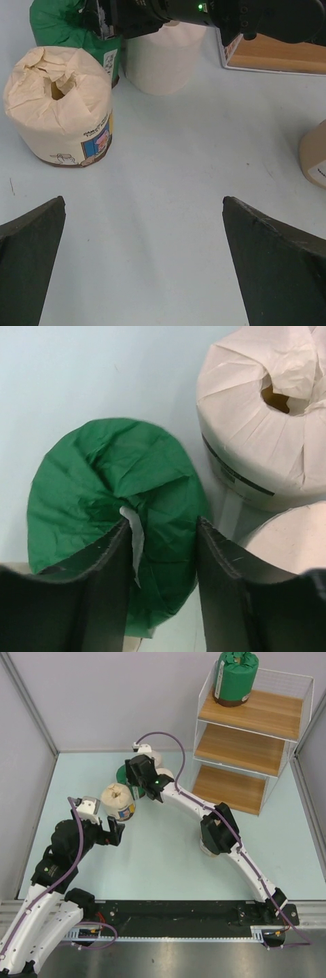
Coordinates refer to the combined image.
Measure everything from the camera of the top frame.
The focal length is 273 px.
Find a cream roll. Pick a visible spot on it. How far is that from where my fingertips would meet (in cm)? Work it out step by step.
Where the fingertips would meet: at (142, 201), depth: about 14.9 cm
Cream roll: at (60, 104), depth: about 27.4 cm
Forward = object depth - fingertip depth = 27.4 - 14.9 = 12.5 cm
Right of the fingertips: about -8.5 cm
Down from the fingertips: about -8.3 cm
Straight-line distance = sqrt(forward^2 + right^2 + down^2) = sqrt(12.5^2 + (-8.5)^2 + (-8.3)^2) = 17.2 cm
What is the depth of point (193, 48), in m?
0.368
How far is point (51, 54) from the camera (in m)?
0.289
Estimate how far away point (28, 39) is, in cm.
45.4
